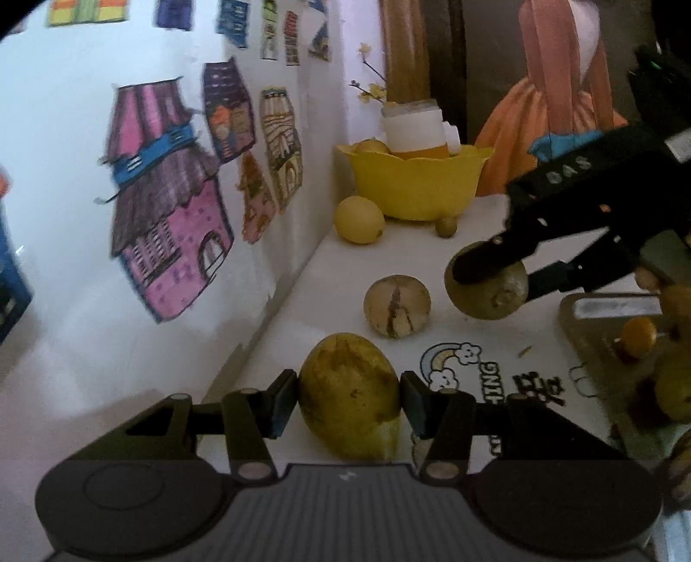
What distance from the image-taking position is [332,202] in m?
0.409

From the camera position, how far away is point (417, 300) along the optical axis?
0.218m

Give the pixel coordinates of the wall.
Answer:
(65, 173)

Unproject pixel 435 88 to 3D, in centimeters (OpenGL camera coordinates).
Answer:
(20.1, 48.2, -59.8)

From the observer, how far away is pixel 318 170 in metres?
0.345

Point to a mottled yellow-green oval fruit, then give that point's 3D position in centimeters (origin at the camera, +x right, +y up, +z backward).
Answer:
[349,396], at (0.0, -4.0, -13.0)

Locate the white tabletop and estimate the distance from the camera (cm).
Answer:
(432, 260), 33.2 cm

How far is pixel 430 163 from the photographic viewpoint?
32.9cm

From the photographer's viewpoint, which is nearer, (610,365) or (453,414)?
(453,414)

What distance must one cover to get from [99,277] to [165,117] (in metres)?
0.078

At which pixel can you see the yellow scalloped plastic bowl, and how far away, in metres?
(415, 184), 0.358 metres

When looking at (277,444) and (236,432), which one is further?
(277,444)

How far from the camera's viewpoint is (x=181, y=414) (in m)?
0.081

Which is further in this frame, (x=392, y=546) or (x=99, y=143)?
(x=99, y=143)

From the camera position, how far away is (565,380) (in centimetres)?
18.3

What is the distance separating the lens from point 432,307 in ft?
0.869

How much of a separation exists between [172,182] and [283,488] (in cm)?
13.7

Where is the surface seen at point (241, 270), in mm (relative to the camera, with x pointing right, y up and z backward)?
(-66, 18, -189)

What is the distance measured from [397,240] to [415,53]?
33.5 cm

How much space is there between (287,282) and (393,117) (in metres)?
0.250

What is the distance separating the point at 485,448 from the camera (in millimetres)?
152
